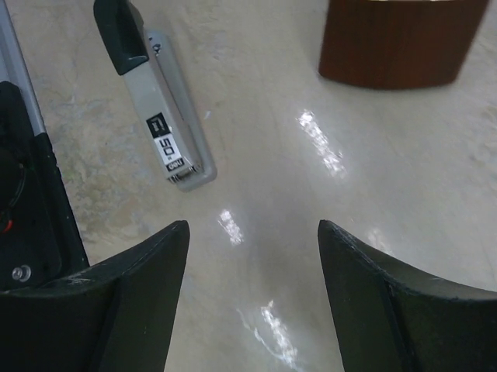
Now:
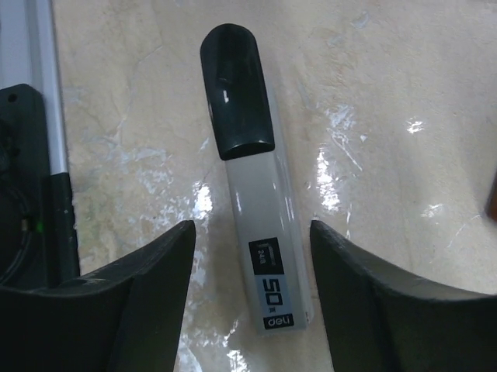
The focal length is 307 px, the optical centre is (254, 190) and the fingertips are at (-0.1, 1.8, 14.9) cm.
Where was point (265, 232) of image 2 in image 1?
[154, 111]
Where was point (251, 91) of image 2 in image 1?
[126, 27]
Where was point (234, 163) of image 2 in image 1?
[127, 75]
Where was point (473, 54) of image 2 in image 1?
out of view
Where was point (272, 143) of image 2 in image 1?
[146, 56]
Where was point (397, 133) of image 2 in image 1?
[254, 40]
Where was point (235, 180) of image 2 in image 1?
[130, 86]
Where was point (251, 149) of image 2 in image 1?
[134, 63]
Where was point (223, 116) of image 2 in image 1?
[112, 47]
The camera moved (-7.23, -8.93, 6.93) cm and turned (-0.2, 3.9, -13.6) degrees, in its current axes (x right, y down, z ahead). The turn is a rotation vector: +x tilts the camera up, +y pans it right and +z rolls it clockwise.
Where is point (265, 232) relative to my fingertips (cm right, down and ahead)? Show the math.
In image 1: (154, 111)
Lens distortion: small
Corrected for the turn = (154, 111) rotated by (0.2, -3.9, 13.6) degrees = (153, 84)
Disparity in y = 84 - 232 = -148 px
Pixels from centre = 84 - 190 = -106 px
Depth = (focal length * move down - pixels from centre * move ahead) / disparity = (307 * (-8.93) - (-106) * 6.93) / (-148) = (-2741.51 - (-734.58)) / (-148) = -2006.93 / (-148) = 13.6 cm
Right of the camera = (x - centre x) * depth / focal length = (265 - 254) * 13.6 / 307 = 0.5 cm
Down from the camera = (y - centre y) * depth / focal length = (232 - 190) * 13.6 / 307 = 1.9 cm
From the fingertips = (right, down, depth) - fingertips = (0.5, 1.9, 13.6) - (-0.1, 1.8, 14.9) = (0.6, 0.1, -1.3) cm
Between the fingers? maybe
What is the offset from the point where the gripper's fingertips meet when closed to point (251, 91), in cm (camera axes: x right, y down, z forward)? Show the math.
In image 1: (126, 27)
Lens distortion: small
Corrected for the turn = (126, 27) rotated by (0.2, -3.9, 13.6) degrees = (145, -8)
Disparity in x = 145 - 251 = -106 px
Pixels from centre = 145 - 254 = -109 px
Depth = (focal length * move right - pixels from centre * move ahead) / disparity = (307 * (-7.23) - (-109) * 6.93) / (-106) = (-2219.61 - (-755.37)) / (-106) = -1464.24 / (-106) = 13.8 cm
Right of the camera = (x - centre x) * depth / focal length = (251 - 254) * 13.8 / 307 = -0.1 cm
Down from the camera = (y - centre y) * depth / focal length = (91 - 190) * 13.8 / 307 = -4.5 cm
From the fingertips = (right, down, depth) - fingertips = (-0.1, -4.5, 13.8) - (-0.1, 1.8, 14.9) = (0.0, -6.3, -1.1) cm
Between the fingers? no
